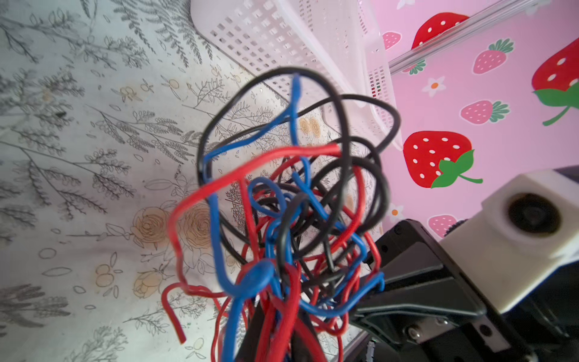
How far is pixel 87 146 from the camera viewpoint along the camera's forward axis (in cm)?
13.5

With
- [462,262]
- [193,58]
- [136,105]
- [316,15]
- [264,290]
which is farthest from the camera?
[316,15]

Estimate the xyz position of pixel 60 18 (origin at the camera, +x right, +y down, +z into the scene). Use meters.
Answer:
(-0.148, -0.109, 0.136)

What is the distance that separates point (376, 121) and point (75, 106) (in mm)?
377

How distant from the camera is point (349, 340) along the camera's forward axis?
14.19 inches

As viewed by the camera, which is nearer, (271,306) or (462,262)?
(271,306)

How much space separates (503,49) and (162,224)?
2.939 feet

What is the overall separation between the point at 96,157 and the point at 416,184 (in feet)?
2.465

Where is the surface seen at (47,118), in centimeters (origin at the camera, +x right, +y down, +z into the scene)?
(-14.3, -4.1, 12.4)

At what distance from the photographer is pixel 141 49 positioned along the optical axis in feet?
0.564

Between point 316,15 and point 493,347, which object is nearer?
point 493,347

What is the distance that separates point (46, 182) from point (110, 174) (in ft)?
0.098

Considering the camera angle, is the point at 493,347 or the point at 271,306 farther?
the point at 493,347

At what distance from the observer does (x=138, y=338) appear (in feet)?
0.455

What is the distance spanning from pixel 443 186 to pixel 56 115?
2.553 ft

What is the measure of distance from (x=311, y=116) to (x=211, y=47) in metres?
0.212

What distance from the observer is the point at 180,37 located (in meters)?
0.203

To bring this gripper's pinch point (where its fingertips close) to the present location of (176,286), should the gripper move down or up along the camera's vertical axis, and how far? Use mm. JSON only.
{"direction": "down", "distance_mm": 21}

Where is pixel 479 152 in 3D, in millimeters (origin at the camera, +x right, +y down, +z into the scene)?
(546, -98, 554)

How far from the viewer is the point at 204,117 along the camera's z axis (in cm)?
20.8

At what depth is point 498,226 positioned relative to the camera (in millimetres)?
117

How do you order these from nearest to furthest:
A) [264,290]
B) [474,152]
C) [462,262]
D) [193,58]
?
[264,290], [462,262], [193,58], [474,152]

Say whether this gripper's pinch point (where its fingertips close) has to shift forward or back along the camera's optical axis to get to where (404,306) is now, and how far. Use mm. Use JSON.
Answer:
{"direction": "forward", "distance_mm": 20}

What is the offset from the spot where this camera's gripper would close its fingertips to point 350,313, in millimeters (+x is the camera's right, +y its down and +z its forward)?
(39, 13, 18)

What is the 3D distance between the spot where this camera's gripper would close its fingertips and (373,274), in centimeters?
6.5

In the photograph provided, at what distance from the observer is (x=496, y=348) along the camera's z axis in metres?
0.120

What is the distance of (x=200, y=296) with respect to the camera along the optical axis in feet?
0.573
